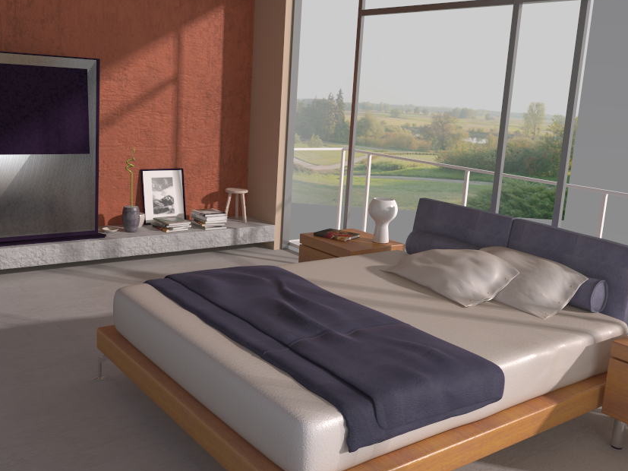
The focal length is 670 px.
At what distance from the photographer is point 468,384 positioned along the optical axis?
2.80 m

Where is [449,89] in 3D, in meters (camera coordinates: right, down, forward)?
(4.69, -5.05, 23.20)

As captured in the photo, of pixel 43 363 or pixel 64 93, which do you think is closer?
pixel 43 363

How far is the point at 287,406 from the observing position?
2.48 metres

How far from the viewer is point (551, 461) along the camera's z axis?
130 inches

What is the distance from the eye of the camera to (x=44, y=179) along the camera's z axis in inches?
225

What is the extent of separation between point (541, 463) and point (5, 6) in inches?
211

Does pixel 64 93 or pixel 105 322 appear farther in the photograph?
pixel 64 93

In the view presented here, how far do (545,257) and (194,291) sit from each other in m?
2.14

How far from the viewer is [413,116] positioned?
76.9 ft

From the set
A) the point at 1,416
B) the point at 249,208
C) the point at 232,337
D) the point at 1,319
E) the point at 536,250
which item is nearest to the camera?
the point at 232,337

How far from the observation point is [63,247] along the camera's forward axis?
5819 mm

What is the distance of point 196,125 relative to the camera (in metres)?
6.98

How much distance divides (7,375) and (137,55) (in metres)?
3.64

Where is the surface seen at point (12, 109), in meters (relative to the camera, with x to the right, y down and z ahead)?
(-2.47, -1.04, 5.49)

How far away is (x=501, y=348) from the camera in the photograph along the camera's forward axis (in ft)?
10.4

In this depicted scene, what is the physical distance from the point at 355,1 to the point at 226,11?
16926 mm

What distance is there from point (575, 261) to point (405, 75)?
2004cm

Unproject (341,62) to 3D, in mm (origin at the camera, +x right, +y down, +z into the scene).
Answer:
(943, -5965, 23164)

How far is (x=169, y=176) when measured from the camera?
6.89 metres

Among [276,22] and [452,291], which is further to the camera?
[276,22]

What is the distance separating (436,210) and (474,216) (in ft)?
1.15

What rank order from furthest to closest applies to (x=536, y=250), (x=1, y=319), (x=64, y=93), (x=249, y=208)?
(x=249, y=208)
(x=64, y=93)
(x=1, y=319)
(x=536, y=250)
